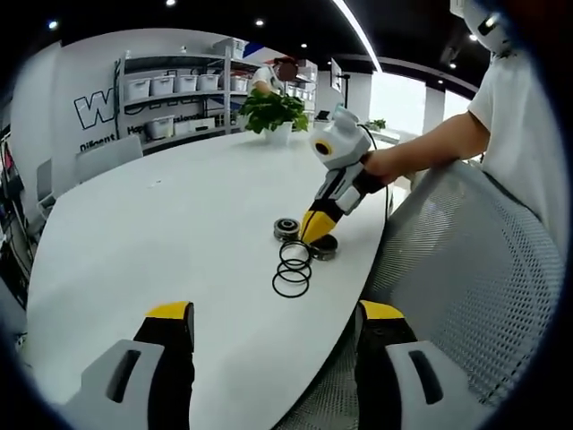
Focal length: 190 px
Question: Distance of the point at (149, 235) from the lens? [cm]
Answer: ~28.1 centimetres

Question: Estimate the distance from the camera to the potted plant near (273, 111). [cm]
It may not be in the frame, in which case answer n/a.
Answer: ~81.0 centimetres

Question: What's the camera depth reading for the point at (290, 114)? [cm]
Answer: ~81.9 centimetres

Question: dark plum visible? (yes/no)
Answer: No

